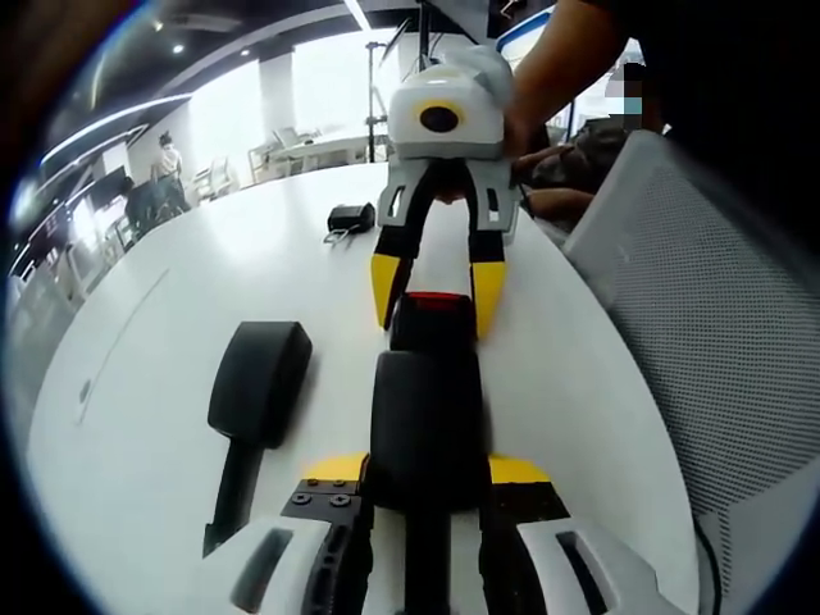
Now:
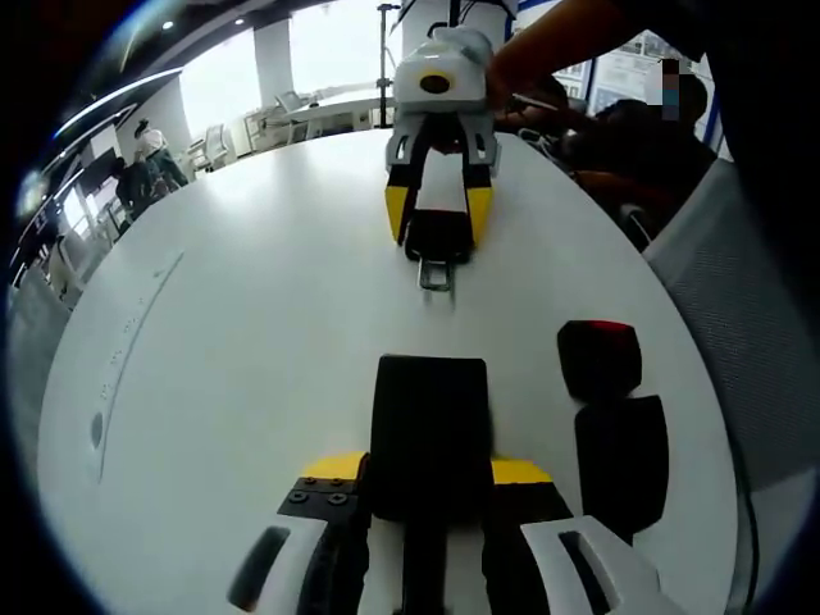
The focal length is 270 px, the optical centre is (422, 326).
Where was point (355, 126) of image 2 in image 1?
[350, 162]
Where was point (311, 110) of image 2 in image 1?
[307, 147]
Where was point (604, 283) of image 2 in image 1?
hidden
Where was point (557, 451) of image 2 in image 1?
[367, 408]
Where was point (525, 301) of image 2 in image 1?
hidden
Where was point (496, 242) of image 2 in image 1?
hidden
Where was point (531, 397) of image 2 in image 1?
[356, 361]
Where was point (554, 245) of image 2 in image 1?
[443, 245]
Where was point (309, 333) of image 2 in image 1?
[226, 315]
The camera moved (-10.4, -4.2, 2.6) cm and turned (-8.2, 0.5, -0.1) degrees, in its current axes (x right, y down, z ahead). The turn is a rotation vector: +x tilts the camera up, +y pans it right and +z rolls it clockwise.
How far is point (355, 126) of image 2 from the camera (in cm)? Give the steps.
Match in image 1: (350, 162)
Lens distortion: too large to triangulate
Depth by eye ~ 228.1 cm
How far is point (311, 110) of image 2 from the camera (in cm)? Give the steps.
Match in image 1: (307, 147)
Lens distortion: too large to triangulate
Depth by eye ~ 139.0 cm
